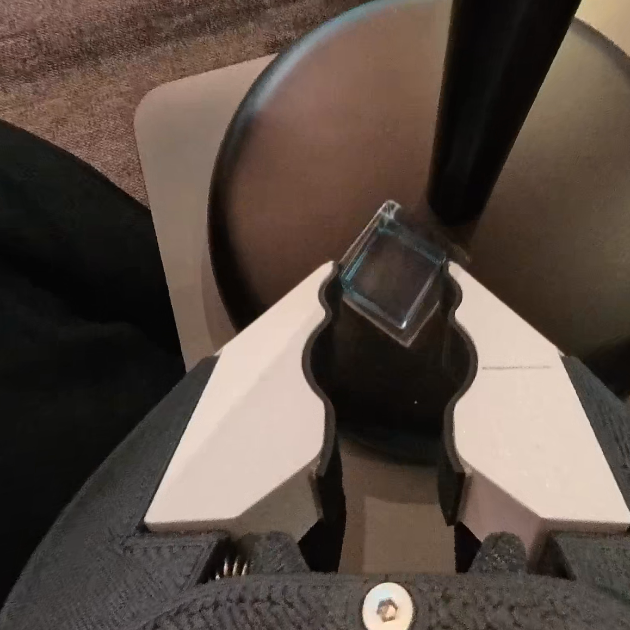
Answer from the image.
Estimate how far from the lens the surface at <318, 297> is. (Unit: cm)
About 11.6 cm
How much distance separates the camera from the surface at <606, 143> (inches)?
About 7.2 in
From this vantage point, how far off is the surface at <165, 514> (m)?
About 0.070 m
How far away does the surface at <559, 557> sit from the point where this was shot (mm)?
About 55 mm
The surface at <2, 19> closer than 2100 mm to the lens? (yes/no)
Yes
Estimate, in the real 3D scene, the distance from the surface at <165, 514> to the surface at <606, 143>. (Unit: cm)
About 22.3 cm
